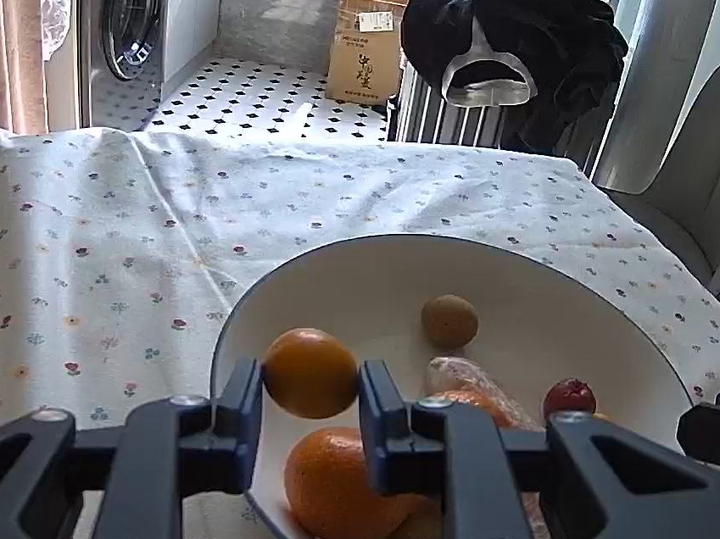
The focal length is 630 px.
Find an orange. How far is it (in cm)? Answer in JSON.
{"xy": [332, 498], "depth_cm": 18.2}
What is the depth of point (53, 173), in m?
0.39
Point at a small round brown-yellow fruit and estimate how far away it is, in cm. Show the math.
Location: (309, 369)
Edges: (310, 329), (310, 418)
Apparent size = 418 - 329 = 89 px
Actual size ≈ 2.0 cm
Depth = focal length * actual size / apparent size = 630 * 2.0 / 89 = 14.2 cm
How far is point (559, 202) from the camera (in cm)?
46.5
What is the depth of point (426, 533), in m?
0.19
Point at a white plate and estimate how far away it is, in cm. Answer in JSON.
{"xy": [549, 330], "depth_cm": 29.8}
